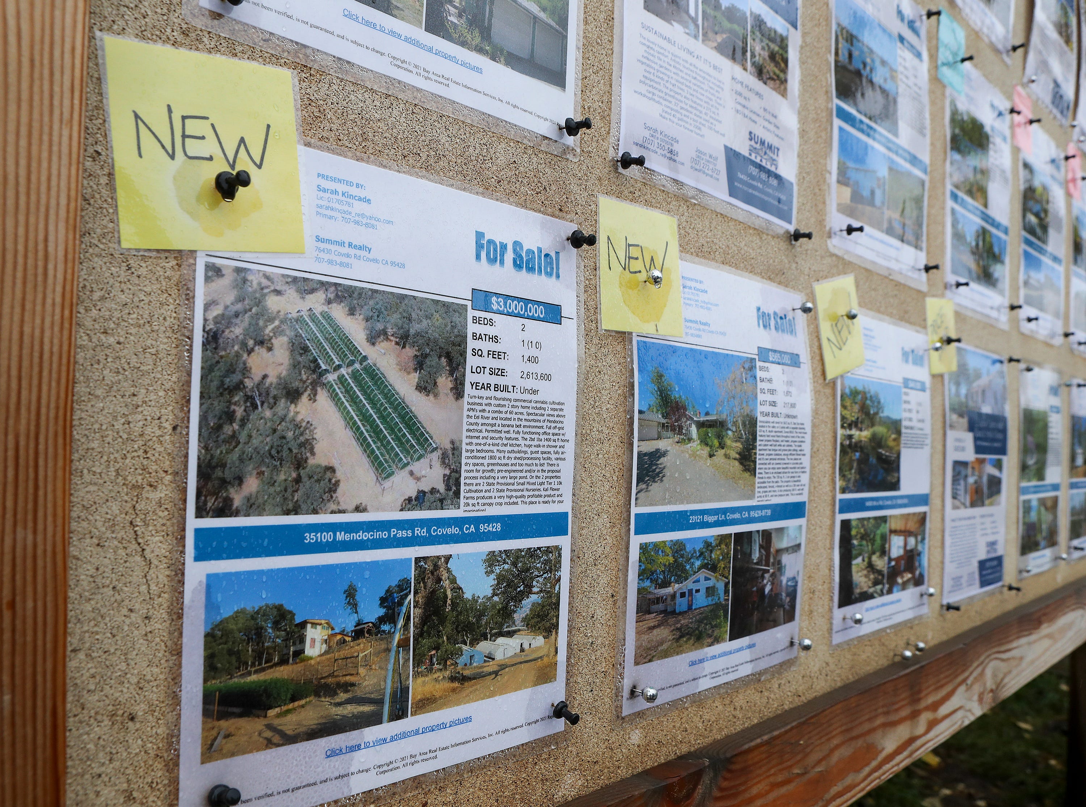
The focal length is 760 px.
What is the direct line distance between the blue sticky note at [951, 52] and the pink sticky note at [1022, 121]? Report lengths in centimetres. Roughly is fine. The real-world distance between the blue sticky note at [951, 52] and the pink sticky note at [1022, 121] is approximately 22 cm.
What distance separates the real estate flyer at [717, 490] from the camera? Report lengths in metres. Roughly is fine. The z-distance from the camera to the real estate flyer at [717, 490] is 0.47 m.
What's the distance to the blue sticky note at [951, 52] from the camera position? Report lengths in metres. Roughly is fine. The depth of the blue sticky note at [951, 52] is 0.72 m.
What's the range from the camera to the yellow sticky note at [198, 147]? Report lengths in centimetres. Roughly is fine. Seen from the camera, the yellow sticky note at [198, 147] lies at a depth of 29 cm.
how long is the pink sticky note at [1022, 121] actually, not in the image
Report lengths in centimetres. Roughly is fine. The length of the pink sticky note at [1022, 121] is about 8 cm.
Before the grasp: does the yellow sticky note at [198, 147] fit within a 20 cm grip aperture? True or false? true
